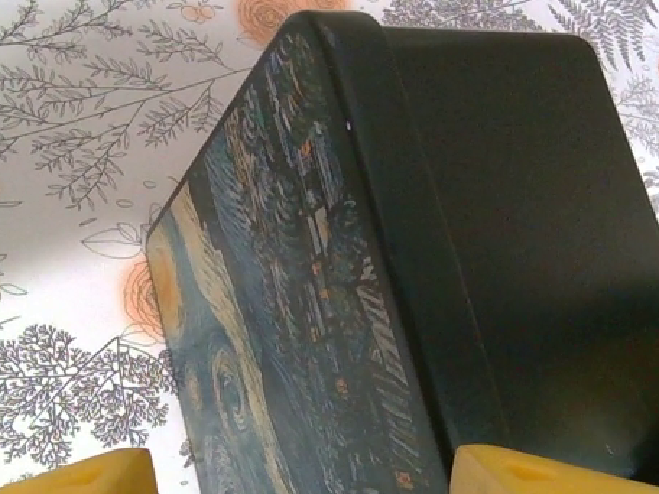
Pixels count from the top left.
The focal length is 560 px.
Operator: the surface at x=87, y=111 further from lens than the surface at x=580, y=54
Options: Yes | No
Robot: Yes
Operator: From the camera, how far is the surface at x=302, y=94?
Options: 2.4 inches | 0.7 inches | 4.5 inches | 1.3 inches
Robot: 4.5 inches
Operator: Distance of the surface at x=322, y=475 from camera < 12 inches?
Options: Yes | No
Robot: Yes
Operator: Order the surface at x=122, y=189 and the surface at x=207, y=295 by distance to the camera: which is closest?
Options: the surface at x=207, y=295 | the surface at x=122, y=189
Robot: the surface at x=207, y=295
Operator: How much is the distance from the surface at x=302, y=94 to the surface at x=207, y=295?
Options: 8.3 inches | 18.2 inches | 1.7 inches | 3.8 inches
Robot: 3.8 inches
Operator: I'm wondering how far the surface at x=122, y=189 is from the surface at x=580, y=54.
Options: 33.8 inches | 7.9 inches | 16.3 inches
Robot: 7.9 inches
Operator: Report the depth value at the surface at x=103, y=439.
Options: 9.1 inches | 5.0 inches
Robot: 9.1 inches
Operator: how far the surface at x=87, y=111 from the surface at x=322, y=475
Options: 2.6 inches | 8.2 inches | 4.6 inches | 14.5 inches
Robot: 8.2 inches
